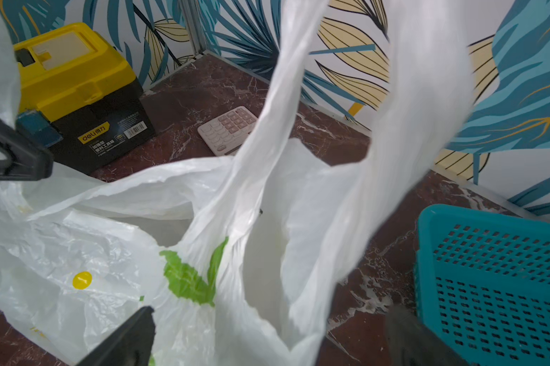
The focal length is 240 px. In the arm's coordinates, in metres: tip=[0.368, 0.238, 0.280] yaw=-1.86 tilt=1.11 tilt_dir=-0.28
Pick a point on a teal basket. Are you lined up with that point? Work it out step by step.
Teal basket: at (514, 280)
Going straight down, the gripper lands at: (271, 356)
Offset right in the picture: about 0.341 m
Offset up in the picture: about 0.085 m
Picture right, in the arm's axes = (cos(yaw), sin(yaw)) = (cos(-1.86), sin(-1.86)) = (-0.285, -0.958)
Picture up, in the arm's axes = (-sin(yaw), cos(yaw)) = (0.958, -0.285)
Move = offset right * picture right + offset up * picture up = 0.341 * (-0.285, -0.958) + 0.085 * (0.958, -0.285) = (-0.016, -0.351) m
Goal = tip + move = (0.368, 0.238) + (-0.016, -0.351) = (0.352, -0.113) m
Length of the move = sqrt((-0.016)^2 + (-0.351)^2) = 0.351 m
Lined up (within 0.02 m)? 0.351 >= 0.02, so no
